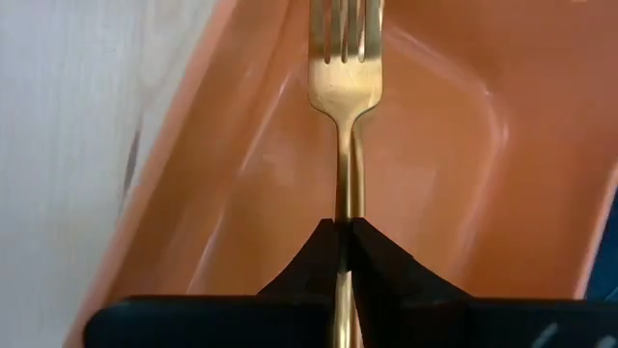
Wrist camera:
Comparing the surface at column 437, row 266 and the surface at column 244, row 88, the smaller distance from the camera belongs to the surface at column 244, row 88.
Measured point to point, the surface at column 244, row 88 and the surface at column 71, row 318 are 103 millimeters apart.
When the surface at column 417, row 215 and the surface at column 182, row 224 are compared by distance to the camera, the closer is the surface at column 182, row 224.
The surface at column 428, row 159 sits 155 millimeters from the camera.
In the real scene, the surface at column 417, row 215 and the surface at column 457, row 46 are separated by 85 millimeters, point to point.
